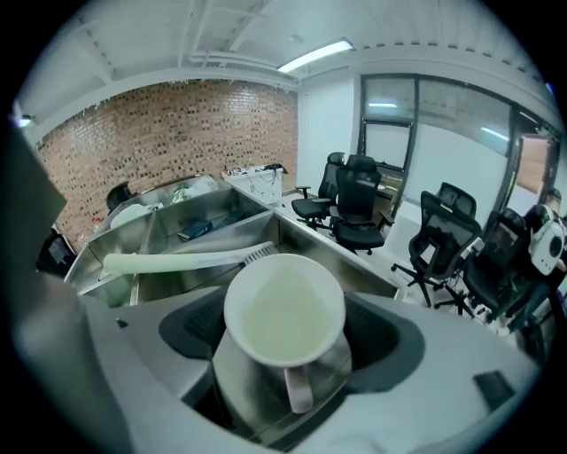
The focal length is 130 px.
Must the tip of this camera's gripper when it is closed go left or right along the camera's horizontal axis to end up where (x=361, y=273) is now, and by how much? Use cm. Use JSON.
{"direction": "right", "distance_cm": 9.4}

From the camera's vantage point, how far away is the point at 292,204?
5.727 feet

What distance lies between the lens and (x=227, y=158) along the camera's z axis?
213.6 centimetres

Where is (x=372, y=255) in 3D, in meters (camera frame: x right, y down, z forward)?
(1.176, 0.423, 1.568)

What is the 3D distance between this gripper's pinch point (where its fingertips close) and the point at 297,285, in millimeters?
24

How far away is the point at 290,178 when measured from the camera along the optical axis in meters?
3.20

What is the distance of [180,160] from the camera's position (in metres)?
1.67

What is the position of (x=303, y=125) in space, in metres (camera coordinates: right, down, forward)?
(0.416, -2.186, 2.537)

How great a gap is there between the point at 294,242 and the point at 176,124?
253.9 cm

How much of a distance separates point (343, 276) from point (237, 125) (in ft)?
8.93

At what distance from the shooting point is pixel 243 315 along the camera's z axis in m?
0.07

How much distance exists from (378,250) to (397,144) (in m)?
1.75

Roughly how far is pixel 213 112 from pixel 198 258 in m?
2.60

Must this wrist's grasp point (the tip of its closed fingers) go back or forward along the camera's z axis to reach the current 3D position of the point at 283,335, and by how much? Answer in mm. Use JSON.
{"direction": "back", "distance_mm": 35}

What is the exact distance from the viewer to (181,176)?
70.34 inches

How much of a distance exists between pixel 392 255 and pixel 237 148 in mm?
3053

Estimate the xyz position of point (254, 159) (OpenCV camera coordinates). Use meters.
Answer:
(-0.596, -1.296, 2.462)

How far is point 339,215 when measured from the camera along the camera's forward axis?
4.238 ft

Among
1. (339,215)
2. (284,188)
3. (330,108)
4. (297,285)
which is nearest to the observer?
(297,285)

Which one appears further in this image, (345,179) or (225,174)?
(225,174)

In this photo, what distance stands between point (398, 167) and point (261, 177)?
93.08 inches

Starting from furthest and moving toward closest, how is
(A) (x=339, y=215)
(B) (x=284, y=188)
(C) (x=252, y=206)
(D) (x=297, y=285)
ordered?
(B) (x=284, y=188)
(A) (x=339, y=215)
(C) (x=252, y=206)
(D) (x=297, y=285)

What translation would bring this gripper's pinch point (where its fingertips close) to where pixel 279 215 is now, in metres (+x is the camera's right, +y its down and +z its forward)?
(-0.001, -0.067, 0.111)

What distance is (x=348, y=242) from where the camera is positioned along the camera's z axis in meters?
1.18

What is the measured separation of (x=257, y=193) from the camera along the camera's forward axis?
233.9cm

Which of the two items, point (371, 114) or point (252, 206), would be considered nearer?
point (252, 206)
